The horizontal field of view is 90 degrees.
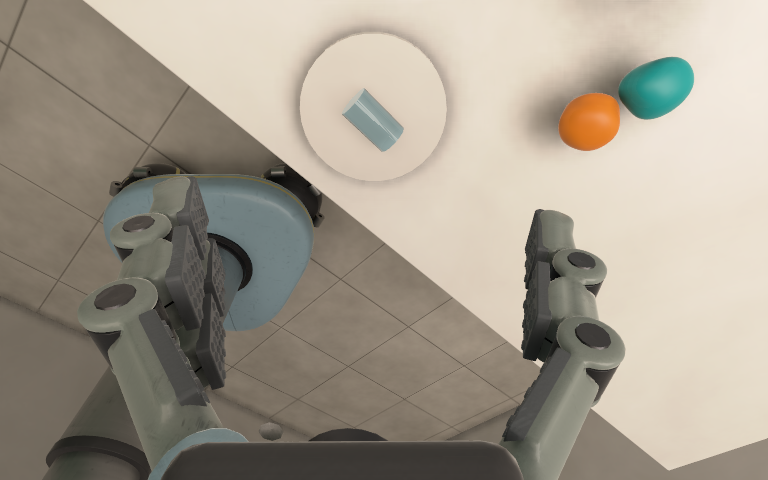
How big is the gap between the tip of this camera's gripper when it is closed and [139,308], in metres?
0.082

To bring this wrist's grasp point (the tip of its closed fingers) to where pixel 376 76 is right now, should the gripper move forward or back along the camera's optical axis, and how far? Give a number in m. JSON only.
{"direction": "forward", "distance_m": 0.104}

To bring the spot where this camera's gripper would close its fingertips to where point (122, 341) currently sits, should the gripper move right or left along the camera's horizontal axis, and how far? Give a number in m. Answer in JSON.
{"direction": "left", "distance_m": 0.048}

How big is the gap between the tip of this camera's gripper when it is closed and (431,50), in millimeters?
167

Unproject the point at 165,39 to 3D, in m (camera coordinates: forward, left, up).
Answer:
(0.251, 0.142, 0.130)

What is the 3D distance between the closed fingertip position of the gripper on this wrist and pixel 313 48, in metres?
0.169

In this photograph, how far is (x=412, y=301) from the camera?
1.422 metres

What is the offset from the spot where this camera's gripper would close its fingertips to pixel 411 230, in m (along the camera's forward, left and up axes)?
(0.194, -0.029, 0.004)

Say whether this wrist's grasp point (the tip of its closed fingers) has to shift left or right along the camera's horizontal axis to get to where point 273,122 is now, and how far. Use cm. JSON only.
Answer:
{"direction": "left", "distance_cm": 7.6}

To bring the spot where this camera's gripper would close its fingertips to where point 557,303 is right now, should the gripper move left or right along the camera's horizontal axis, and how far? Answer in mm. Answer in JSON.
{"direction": "right", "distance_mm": 50}

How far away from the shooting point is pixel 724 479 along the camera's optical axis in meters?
1.190

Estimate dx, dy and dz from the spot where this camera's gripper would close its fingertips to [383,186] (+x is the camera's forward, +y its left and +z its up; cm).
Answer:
(16.8, -0.4, 4.0)

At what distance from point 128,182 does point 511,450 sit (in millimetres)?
1138

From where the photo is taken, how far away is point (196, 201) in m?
0.124

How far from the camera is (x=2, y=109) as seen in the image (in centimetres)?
100.6

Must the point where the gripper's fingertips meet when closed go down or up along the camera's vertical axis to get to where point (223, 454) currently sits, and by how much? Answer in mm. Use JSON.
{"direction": "down", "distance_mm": 23}

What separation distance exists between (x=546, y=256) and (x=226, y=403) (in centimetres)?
196.6

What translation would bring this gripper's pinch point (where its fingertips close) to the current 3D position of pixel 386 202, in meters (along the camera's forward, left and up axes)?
(0.177, -0.007, 0.027)

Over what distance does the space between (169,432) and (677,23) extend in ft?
1.100

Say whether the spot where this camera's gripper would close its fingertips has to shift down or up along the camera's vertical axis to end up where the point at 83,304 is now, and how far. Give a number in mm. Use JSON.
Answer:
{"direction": "down", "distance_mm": 18}
